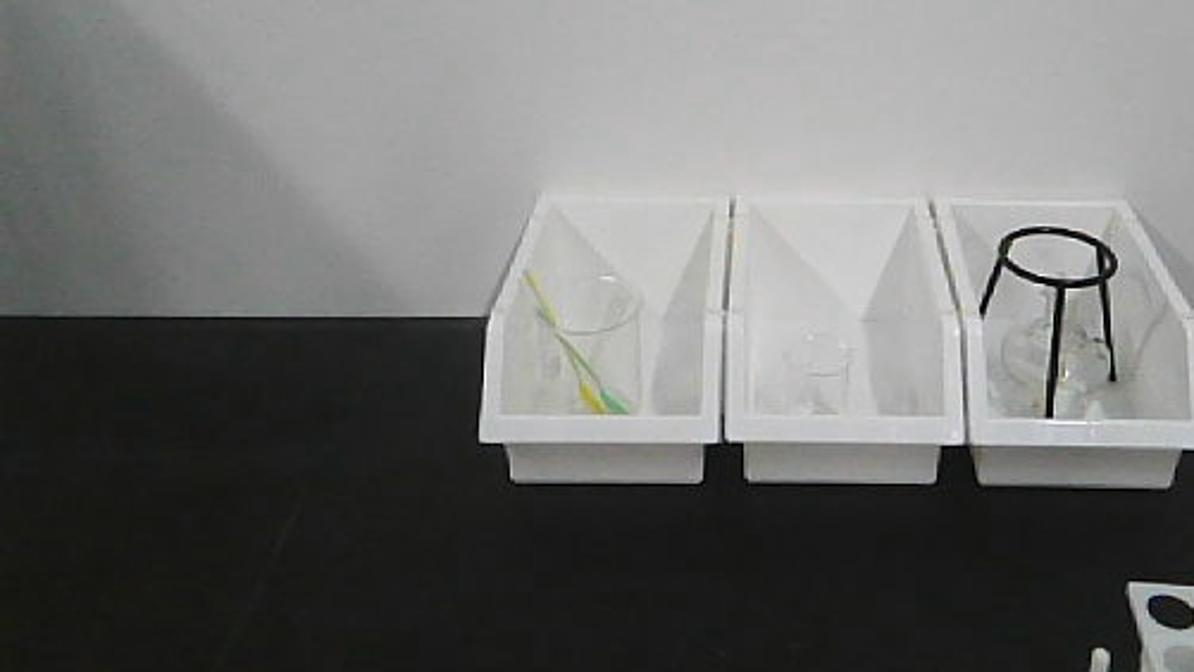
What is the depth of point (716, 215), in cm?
92.8
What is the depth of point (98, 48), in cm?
89.2
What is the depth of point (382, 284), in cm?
97.5
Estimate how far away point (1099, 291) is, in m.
0.947
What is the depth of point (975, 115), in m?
0.905
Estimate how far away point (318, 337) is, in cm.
98.1
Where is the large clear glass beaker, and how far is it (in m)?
(582, 327), 0.953 m
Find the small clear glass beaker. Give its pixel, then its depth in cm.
(821, 337), 96.1 cm
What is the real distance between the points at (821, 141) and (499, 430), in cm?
33.3
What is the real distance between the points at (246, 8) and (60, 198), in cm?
23.2
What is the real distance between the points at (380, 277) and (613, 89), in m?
0.261
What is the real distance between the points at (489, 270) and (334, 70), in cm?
20.0
